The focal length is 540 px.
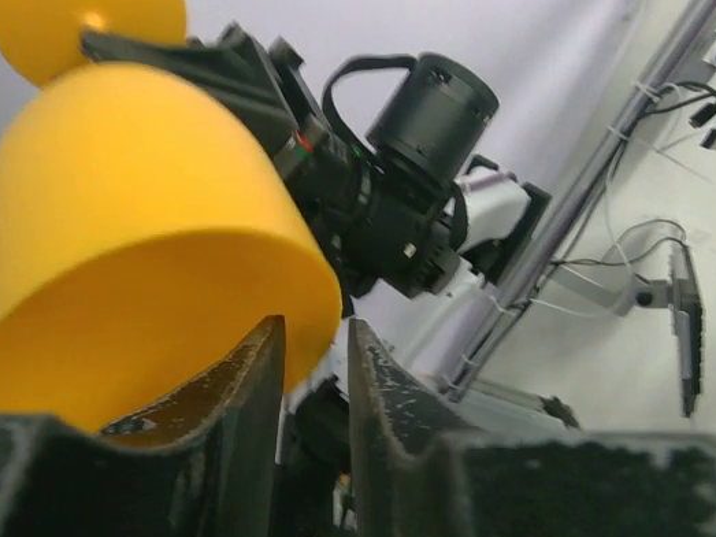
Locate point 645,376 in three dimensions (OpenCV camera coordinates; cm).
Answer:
(60.0, 22.5, 113.5)

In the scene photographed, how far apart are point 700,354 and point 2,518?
0.698m

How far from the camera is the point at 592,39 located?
2.440 ft

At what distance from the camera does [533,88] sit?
0.761 metres

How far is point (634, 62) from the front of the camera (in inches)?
30.17

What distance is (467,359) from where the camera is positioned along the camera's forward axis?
86.9 centimetres

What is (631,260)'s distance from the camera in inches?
34.38

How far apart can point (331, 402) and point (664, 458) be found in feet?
1.760

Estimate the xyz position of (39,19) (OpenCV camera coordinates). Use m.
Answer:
(-0.118, -0.092, 0.191)

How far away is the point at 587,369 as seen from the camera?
3.607 feet

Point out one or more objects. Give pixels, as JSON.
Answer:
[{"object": "bowl", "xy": [134, 234]}]

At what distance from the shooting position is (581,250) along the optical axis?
843mm

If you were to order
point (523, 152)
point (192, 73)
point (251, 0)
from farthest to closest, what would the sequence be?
1. point (523, 152)
2. point (251, 0)
3. point (192, 73)

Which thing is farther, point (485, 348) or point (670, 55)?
point (485, 348)

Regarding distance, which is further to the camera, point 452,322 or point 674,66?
point 452,322

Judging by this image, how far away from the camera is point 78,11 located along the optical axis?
0.194 meters

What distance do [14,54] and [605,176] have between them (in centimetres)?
70.0

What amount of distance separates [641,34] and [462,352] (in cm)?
52.9
